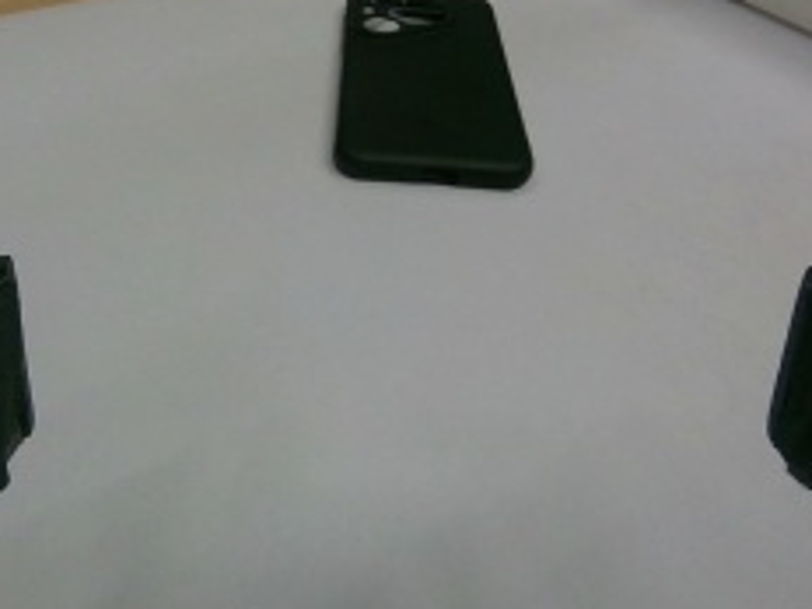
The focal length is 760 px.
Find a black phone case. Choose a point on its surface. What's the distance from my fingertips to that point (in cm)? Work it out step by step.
Where the fingertips would meet: at (398, 307), depth ≈ 11.2 cm
Black phone case: at (428, 131), depth ≈ 30.2 cm
Ahead = object depth - fingertip depth = 30.2 - 11.2 = 19.0 cm
Right of the fingertips ≈ 3.0 cm
Down from the fingertips ≈ -5.9 cm
Total distance = sqrt(ahead^2 + right^2 + down^2) = sqrt(19.0^2 + 3.0^2 + (-5.9)^2) = 20.1 cm
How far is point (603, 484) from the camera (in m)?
0.196
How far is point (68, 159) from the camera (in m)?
0.288
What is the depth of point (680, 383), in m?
0.224
